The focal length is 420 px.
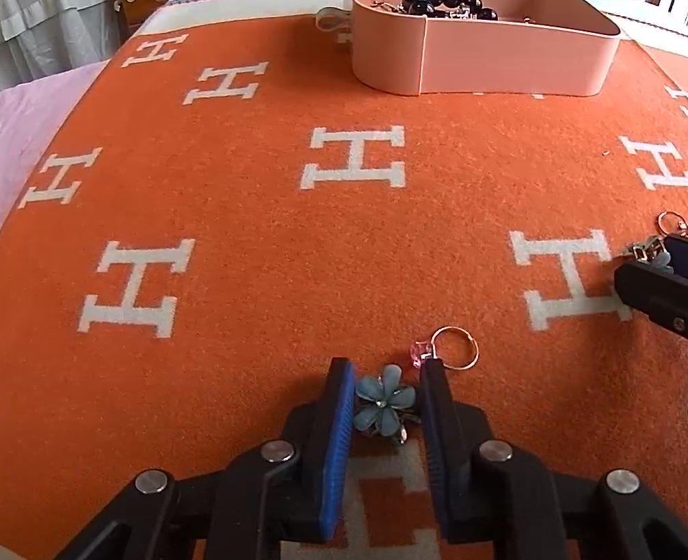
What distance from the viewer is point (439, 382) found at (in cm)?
10.8

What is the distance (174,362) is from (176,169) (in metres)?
0.103

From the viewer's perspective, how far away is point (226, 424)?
12.6 cm

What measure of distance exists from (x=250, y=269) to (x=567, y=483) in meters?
0.128

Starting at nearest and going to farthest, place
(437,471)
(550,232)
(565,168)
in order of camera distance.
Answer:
1. (437,471)
2. (550,232)
3. (565,168)

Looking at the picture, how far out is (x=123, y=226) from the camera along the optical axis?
0.176 m

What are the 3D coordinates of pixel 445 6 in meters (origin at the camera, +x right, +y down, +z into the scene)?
(0.068, -0.194, 0.246)

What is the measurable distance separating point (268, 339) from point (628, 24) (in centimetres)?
47.2

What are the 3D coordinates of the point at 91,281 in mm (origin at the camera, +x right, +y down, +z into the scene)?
(-110, 2, 159)

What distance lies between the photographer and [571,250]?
15.5cm

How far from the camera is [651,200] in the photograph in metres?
0.169

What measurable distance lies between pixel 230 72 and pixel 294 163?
0.368ft

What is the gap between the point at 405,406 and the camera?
0.120m

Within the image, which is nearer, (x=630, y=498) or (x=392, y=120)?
(x=630, y=498)

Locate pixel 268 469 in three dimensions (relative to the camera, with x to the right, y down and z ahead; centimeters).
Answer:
(-1.5, 3.7, 7.5)

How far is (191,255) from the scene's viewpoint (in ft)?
0.538

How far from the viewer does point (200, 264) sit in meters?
0.161

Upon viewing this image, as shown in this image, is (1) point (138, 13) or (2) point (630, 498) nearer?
(2) point (630, 498)

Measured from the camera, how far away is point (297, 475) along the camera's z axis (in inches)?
3.11

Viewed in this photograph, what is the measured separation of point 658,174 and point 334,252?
0.184 m

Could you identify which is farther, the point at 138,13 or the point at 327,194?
the point at 138,13

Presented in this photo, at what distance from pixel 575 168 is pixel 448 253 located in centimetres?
9.1

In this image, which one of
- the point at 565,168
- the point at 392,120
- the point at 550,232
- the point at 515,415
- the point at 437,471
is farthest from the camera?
the point at 392,120
